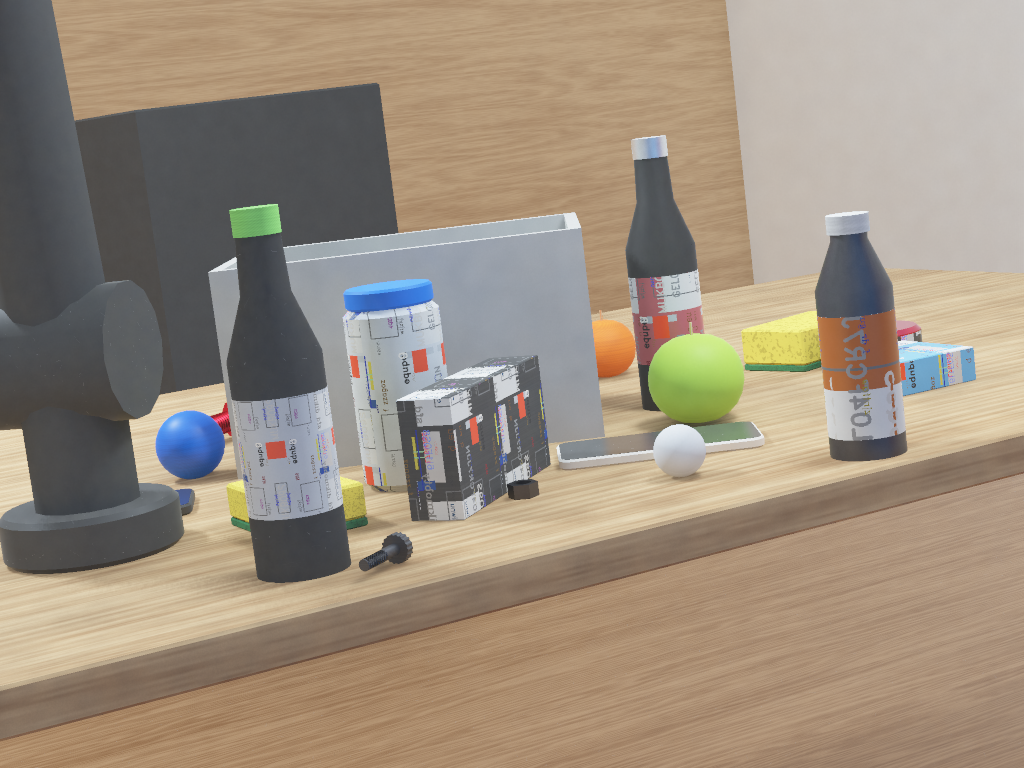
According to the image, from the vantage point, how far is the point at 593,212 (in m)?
5.948

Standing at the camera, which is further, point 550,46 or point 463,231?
point 550,46

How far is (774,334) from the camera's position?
173.6 cm

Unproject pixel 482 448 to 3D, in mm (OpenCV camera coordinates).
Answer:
(-21, 45, 1314)

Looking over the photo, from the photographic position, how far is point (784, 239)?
623.8 cm

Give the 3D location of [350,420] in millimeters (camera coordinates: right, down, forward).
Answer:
(-131, 30, 1522)

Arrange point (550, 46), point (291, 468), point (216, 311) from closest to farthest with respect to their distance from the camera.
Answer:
point (291, 468)
point (216, 311)
point (550, 46)

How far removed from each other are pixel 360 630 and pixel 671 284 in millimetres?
574

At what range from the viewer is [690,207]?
6197 mm

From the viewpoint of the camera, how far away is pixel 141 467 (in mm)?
1642

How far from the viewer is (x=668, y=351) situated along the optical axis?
59.55 inches

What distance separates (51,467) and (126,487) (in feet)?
0.174

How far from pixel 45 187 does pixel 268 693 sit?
2.076m

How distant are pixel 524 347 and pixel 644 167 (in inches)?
7.86

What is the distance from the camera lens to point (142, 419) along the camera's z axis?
1.925 meters

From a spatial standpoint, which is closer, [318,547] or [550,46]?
[318,547]

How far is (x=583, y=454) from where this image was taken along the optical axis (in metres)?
1.417

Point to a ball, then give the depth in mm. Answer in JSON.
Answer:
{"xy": [190, 444], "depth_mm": 1526}
